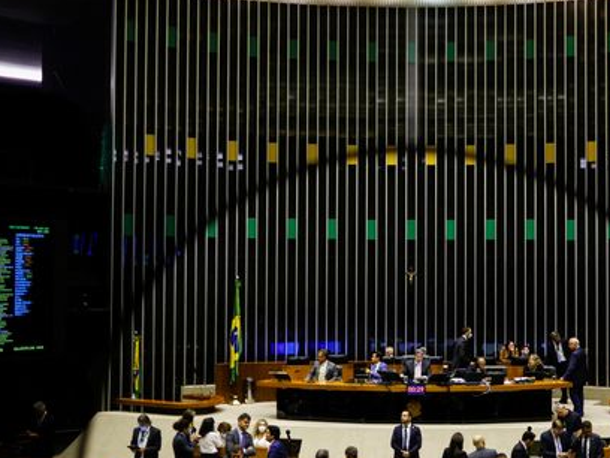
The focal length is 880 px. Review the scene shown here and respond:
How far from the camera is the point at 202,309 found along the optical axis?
1731cm

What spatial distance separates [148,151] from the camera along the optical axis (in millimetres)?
17182

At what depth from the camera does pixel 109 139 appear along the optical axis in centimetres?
1691

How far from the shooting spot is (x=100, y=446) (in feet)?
46.2

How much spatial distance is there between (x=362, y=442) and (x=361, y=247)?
601 cm

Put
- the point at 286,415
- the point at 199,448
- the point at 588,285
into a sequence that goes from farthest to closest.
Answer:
the point at 588,285
the point at 286,415
the point at 199,448

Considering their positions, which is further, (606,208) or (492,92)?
(492,92)

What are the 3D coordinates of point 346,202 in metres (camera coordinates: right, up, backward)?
(0.86, 0.54, -18.15)

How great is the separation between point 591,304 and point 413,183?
4.42 metres

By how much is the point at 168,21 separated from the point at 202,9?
76cm

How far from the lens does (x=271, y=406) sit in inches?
615

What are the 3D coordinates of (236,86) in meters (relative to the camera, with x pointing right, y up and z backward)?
(-1.32, 2.82, -17.82)

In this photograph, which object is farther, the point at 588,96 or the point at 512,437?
the point at 588,96

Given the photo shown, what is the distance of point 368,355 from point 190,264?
4.00 m

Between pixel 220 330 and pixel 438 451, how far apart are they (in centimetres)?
625

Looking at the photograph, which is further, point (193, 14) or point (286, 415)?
point (193, 14)

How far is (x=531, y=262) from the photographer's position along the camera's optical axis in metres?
17.2

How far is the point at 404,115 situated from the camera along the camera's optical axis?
17.8 metres

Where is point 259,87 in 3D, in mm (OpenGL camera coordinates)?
(-883, 2811, -17877)

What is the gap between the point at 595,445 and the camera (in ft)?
33.1

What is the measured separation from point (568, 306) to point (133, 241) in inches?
331

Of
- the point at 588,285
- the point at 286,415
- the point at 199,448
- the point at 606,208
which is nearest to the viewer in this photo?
the point at 606,208

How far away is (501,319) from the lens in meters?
17.4
